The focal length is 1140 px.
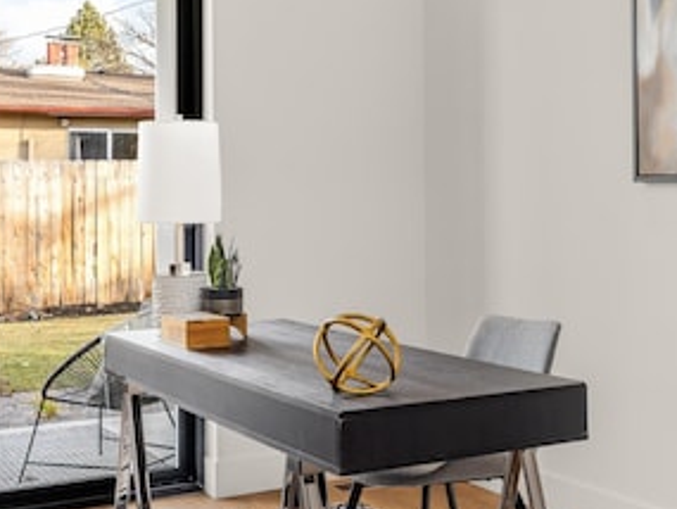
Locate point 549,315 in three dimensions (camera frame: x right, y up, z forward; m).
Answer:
(0.73, -0.21, 3.91)

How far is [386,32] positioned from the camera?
4416 millimetres

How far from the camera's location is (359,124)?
14.4ft

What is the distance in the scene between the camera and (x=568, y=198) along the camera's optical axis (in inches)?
150

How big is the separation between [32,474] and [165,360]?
1478 mm

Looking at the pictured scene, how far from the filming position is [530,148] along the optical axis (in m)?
3.95

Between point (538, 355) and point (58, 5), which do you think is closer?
point (538, 355)

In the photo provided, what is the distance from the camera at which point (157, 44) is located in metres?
4.13

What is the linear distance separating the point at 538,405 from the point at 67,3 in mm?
2530

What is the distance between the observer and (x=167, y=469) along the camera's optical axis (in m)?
4.27

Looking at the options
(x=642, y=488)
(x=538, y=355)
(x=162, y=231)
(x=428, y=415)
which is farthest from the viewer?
(x=162, y=231)

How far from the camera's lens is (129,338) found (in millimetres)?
3036

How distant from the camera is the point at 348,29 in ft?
14.2

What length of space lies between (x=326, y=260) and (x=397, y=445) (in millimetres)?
2332

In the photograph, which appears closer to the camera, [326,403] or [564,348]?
[326,403]

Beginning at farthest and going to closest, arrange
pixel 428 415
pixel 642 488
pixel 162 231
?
pixel 162 231 > pixel 642 488 > pixel 428 415

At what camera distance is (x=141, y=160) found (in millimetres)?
3152

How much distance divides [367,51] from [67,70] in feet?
3.74

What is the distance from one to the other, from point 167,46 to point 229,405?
2074 millimetres

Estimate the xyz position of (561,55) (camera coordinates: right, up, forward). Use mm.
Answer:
(752, 668, 3792)

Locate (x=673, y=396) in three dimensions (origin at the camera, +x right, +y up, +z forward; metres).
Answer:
(1.01, -0.42, 3.43)

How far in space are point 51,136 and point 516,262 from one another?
1.70 meters

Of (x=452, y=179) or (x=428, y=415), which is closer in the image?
(x=428, y=415)
